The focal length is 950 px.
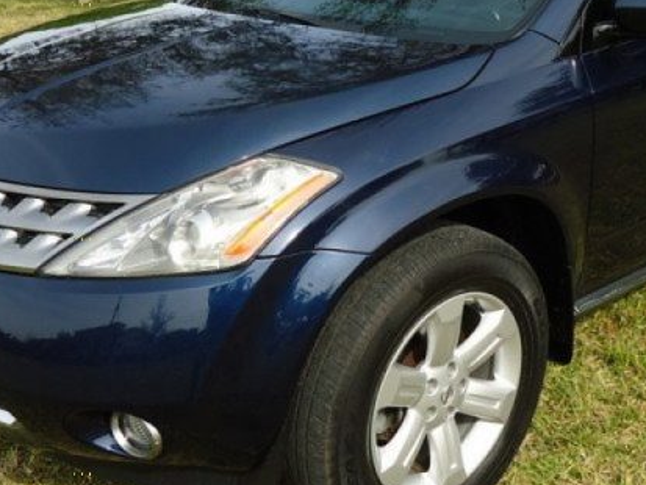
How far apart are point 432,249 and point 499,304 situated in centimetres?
32

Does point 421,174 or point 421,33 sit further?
point 421,33

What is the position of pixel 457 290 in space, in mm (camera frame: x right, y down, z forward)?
(323, 114, 2287)

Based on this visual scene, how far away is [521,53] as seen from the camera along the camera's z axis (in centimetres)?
246

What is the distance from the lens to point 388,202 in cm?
212

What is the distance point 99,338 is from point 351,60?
3.08 ft

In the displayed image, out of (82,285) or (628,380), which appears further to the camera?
(628,380)

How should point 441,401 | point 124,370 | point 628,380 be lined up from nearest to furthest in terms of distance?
point 124,370 → point 441,401 → point 628,380

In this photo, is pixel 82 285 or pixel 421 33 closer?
pixel 82 285

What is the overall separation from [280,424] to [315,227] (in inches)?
17.3

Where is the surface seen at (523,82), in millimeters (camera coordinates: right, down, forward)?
(523, -418, 2436)

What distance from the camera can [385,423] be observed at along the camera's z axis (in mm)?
2358

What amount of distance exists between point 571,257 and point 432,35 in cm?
74

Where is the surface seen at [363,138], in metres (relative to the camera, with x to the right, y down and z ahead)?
(0.09, -0.24, 2.14)

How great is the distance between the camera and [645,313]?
12.0 ft

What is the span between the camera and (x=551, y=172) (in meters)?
2.50

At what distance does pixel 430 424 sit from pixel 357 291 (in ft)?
1.58

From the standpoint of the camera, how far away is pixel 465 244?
89.9 inches

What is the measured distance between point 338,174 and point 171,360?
525 mm

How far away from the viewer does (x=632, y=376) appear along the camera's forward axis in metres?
3.23

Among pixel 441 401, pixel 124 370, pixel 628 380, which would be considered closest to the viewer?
pixel 124 370

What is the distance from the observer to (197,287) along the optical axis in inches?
78.7

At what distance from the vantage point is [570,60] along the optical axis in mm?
2542
